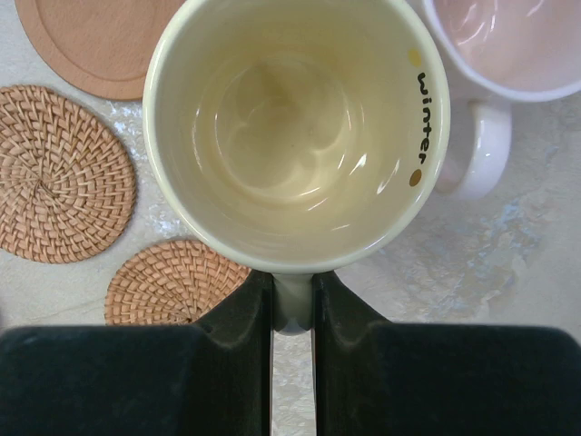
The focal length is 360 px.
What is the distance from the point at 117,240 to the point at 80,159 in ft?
0.168

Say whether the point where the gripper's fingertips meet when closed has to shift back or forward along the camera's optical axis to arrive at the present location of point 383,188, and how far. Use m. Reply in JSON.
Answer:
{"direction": "back", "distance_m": 0.030}

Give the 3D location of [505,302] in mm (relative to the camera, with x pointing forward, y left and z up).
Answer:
(260, -154, -59)

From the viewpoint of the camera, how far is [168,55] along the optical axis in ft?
0.281

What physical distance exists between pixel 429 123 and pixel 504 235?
0.181 metres

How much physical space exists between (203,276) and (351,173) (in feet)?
0.408

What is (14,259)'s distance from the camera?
0.214 meters

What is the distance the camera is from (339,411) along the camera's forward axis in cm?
6.3

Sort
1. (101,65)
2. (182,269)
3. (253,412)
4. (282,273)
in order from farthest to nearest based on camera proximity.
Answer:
(182,269)
(101,65)
(282,273)
(253,412)

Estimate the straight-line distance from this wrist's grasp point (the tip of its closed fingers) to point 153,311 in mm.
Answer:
126

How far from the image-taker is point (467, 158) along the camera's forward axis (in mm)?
140

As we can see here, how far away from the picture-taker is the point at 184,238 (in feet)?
0.722

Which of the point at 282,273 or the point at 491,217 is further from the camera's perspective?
the point at 491,217

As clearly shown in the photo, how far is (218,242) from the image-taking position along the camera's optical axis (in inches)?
3.97

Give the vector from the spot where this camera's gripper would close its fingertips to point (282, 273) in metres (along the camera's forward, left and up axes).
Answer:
(-0.042, 0.003, 0.000)

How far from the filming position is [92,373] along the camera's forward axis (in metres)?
0.032

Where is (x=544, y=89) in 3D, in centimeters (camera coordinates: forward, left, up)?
(12.0, -8.4, 4.5)

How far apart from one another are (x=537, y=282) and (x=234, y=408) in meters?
0.273

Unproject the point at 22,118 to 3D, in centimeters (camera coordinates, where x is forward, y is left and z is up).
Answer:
(18.7, 14.6, 5.5)

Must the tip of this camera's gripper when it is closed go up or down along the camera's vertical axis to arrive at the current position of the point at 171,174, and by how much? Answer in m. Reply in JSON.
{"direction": "up", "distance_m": 0.029}

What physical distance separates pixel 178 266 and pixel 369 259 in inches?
4.86

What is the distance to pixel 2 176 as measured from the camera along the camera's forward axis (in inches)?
7.62

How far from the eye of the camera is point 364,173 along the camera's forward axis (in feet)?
0.451

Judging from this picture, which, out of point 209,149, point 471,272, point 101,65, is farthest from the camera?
point 471,272

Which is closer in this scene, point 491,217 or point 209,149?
point 209,149

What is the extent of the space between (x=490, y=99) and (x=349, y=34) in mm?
56

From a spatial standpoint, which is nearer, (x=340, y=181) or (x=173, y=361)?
(x=173, y=361)
